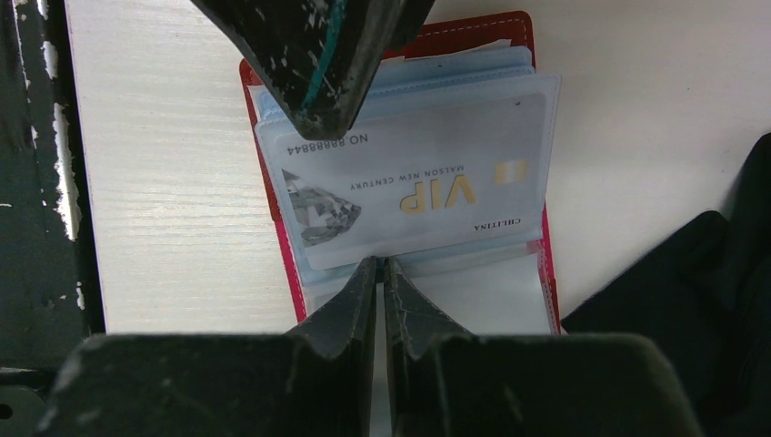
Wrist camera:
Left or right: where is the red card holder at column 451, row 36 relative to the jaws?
right
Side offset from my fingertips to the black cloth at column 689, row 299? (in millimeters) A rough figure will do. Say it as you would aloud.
right: one hundred twenty-eight millimetres
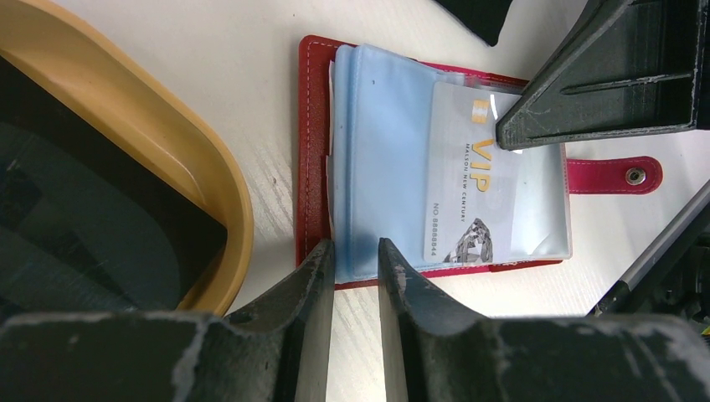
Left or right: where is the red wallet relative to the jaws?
right
